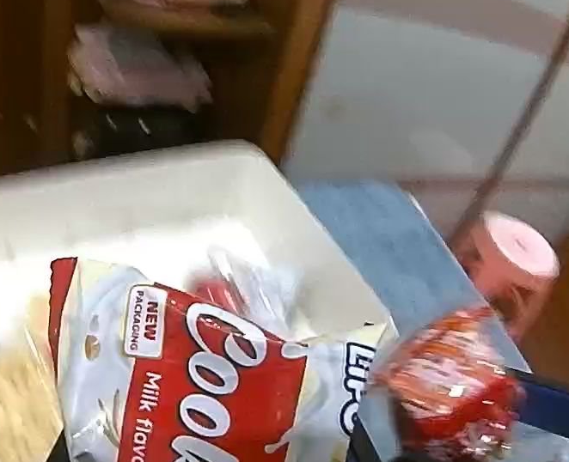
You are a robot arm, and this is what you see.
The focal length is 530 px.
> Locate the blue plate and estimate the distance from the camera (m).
I don't see the blue plate anywhere in the frame.
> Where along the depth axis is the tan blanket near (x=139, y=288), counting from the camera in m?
I don't see a tan blanket.
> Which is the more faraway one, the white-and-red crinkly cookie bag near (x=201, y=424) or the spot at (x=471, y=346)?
The spot at (x=471, y=346)
